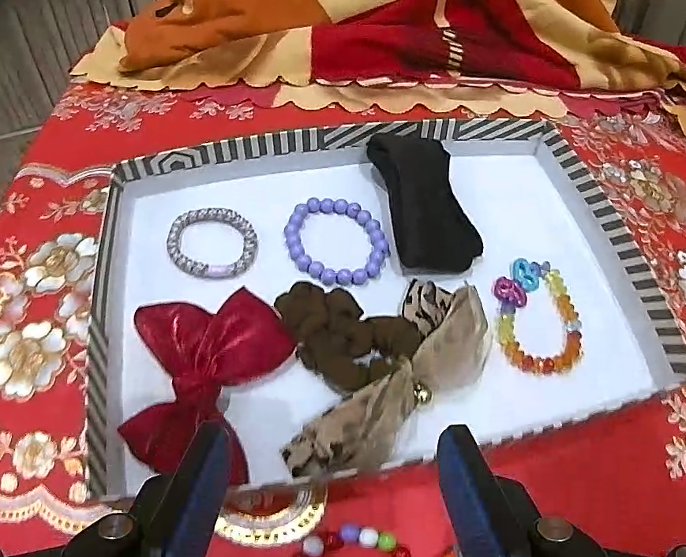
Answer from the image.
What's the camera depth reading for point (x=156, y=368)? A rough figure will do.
About 25 cm from the camera.

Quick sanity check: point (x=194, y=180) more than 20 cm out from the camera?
Yes.

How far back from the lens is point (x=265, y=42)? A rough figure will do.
I'd say 42 cm.

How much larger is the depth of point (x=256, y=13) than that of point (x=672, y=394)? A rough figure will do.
Estimated 17 cm.

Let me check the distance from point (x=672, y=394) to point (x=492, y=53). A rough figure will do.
The distance is about 35 cm.

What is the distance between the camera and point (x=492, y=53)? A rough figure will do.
The camera is 44 cm from point (x=492, y=53).

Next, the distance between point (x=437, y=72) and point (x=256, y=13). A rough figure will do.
Around 19 cm, point to point.

